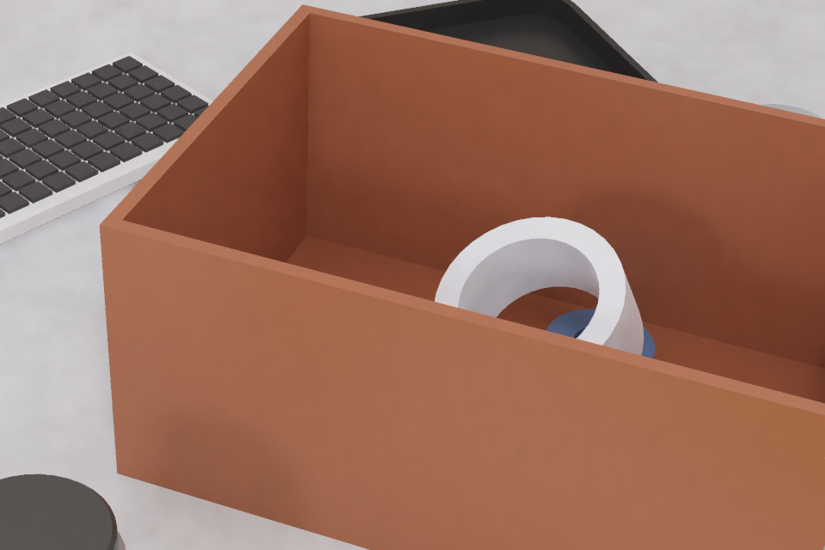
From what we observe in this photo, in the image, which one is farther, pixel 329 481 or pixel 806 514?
pixel 329 481

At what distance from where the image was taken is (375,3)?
1439mm

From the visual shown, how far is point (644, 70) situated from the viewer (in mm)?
1325

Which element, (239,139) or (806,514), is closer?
(806,514)

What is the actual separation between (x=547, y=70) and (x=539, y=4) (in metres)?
0.411

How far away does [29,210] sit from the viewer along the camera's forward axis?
1.151m

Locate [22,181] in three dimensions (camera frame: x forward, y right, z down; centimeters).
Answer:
(117.2, -26.3, -6.3)

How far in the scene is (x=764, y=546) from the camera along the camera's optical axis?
0.836 meters

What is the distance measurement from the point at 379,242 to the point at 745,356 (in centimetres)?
24.8

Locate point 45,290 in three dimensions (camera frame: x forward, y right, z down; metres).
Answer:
(1.105, -0.233, 0.010)

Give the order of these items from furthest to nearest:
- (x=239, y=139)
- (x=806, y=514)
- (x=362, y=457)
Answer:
(x=239, y=139), (x=362, y=457), (x=806, y=514)

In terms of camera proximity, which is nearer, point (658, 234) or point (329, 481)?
point (329, 481)

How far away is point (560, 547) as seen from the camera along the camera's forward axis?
88.5 cm

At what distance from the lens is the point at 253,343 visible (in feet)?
2.889

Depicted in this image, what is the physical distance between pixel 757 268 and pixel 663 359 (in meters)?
0.081

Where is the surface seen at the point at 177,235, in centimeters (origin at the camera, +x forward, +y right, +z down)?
(86.8, -11.7, -2.0)

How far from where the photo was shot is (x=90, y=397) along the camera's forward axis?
1.024 m

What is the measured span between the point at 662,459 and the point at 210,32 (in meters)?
0.684

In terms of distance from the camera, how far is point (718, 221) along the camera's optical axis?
1.043 m

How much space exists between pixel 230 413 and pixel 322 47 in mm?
269

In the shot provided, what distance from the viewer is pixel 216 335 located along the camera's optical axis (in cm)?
88.7

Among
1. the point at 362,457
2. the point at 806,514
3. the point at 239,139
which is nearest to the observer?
the point at 806,514
